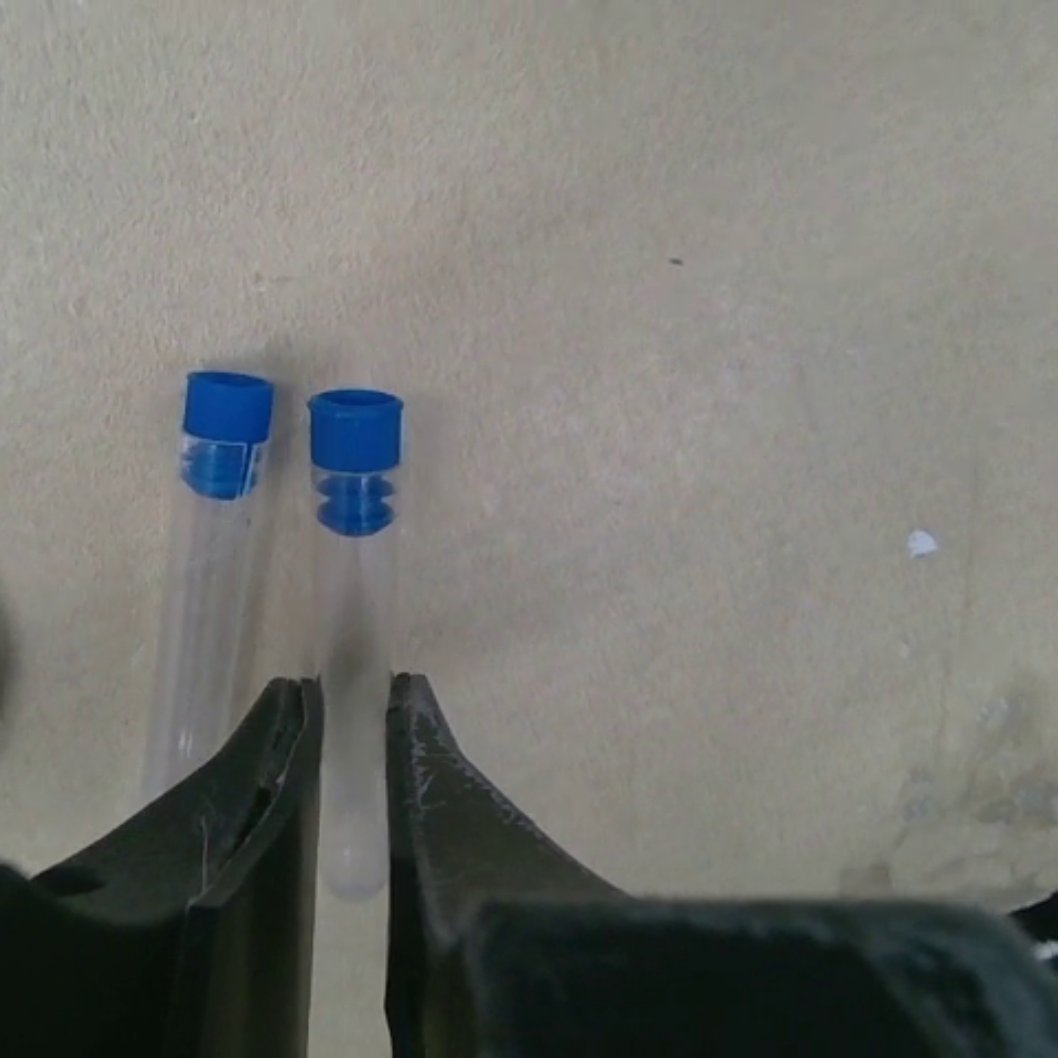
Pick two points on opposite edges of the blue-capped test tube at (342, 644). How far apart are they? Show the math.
True span ≈ 1.2 cm
Edges: (316, 644), (389, 644)
Apparent span = 389 − 316 = 73 px
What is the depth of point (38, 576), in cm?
14.9
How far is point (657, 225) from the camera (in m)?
0.15
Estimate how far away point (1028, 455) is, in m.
0.17
